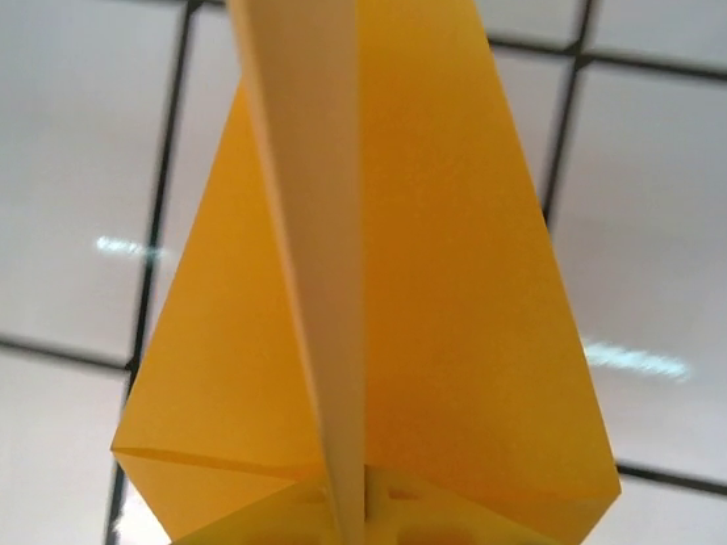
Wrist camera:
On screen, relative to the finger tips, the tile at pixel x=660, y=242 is higher.
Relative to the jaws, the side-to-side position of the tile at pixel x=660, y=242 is 0.076 m right.
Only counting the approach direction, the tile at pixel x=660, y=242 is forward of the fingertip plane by 0.054 m.
